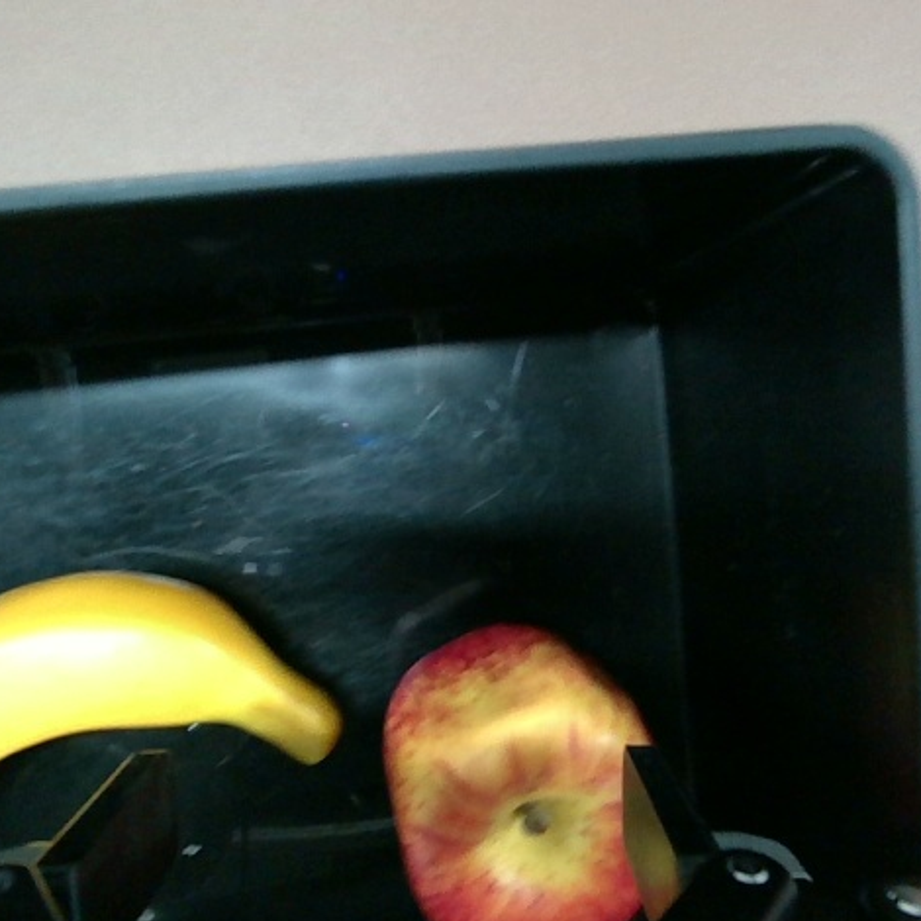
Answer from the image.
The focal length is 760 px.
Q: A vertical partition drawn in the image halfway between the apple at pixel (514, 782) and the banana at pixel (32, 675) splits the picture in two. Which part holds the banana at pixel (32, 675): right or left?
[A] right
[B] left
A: [B] left
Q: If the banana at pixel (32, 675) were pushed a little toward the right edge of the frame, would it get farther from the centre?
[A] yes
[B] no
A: [B] no
